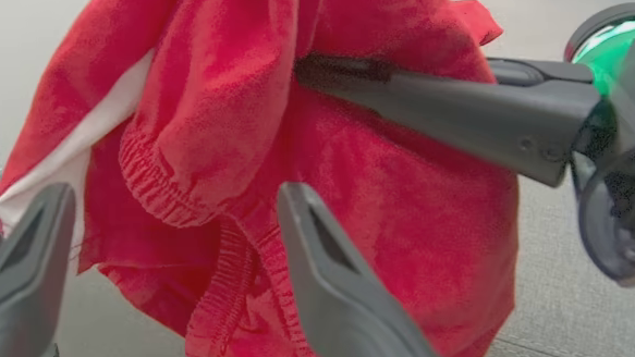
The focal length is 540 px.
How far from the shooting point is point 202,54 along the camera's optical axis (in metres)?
0.125

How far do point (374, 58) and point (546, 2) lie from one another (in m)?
0.849

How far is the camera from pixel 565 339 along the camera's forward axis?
1.117 feet

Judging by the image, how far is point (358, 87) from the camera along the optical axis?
0.539 ft

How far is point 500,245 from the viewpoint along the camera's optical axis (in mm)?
186

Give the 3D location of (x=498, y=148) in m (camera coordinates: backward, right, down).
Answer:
(-0.155, 0.047, -0.008)

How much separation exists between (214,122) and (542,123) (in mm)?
82

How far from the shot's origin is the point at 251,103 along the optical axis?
0.124 meters

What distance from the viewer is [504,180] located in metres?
0.180

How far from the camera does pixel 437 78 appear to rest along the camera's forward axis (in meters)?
0.160

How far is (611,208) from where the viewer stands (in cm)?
15.0

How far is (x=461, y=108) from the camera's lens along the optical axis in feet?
0.508

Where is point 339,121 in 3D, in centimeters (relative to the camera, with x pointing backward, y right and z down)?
(-17.7, 0.6, -1.8)

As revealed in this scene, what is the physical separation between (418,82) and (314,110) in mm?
35

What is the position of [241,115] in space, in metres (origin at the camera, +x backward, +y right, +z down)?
(-0.126, -0.018, -0.015)
